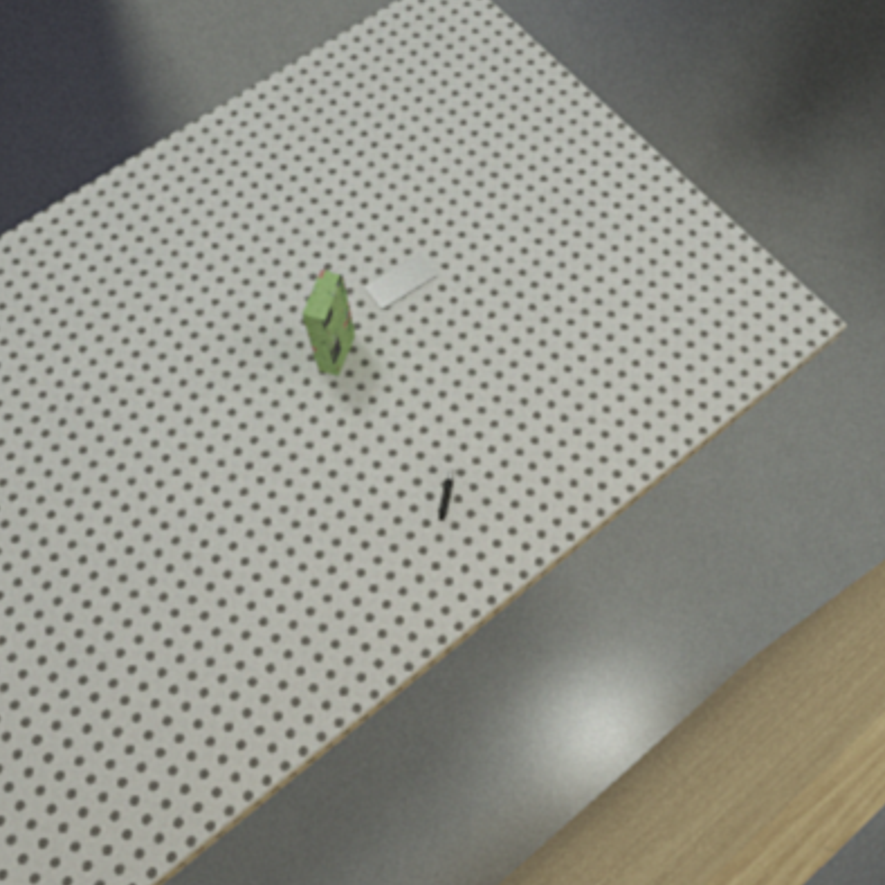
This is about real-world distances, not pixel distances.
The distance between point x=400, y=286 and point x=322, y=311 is 147mm.
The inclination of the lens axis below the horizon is 66 deg.
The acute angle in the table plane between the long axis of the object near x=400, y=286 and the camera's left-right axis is 35 deg.
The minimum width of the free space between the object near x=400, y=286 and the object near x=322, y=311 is 37mm.
